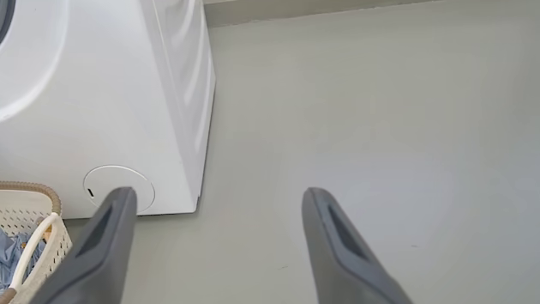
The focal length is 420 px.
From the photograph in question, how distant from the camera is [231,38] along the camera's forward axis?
1.158 m

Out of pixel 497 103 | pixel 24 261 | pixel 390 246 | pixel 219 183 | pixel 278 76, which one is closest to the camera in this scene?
pixel 24 261

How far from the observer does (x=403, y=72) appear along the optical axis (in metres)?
0.940

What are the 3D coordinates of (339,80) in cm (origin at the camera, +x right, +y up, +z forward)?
(14.4, 15.3, 94.0)

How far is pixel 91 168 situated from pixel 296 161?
1.122 ft

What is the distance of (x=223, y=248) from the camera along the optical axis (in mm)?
617

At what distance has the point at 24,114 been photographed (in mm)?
509

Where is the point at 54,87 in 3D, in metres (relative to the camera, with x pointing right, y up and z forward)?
(-0.261, 0.078, 0.484)

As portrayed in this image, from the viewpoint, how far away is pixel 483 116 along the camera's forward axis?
80.3 cm

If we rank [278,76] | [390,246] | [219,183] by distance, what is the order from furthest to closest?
1. [278,76]
2. [219,183]
3. [390,246]

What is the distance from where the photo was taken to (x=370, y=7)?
1.222 meters

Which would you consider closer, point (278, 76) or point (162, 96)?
point (162, 96)

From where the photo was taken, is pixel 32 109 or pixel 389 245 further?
pixel 389 245

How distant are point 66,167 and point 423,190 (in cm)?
52.2

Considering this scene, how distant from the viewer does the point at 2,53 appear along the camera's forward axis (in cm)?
47.2

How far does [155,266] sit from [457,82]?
0.672 metres

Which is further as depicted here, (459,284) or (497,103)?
(497,103)

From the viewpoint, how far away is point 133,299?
0.560 meters

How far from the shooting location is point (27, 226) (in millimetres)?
585

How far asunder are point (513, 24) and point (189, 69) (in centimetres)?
81.4

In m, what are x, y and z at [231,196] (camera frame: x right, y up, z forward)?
(-0.065, -0.071, 0.693)

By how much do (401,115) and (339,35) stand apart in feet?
1.200

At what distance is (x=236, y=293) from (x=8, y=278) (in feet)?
0.957
